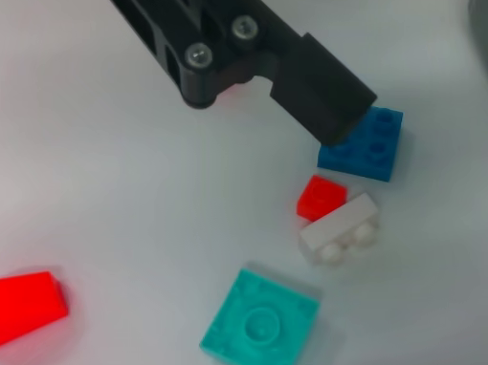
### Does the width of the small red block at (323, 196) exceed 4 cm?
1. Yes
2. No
2. No

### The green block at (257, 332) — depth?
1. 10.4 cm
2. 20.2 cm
2. 20.2 cm

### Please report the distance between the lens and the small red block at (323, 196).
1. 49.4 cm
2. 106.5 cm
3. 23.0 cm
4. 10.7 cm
3. 23.0 cm

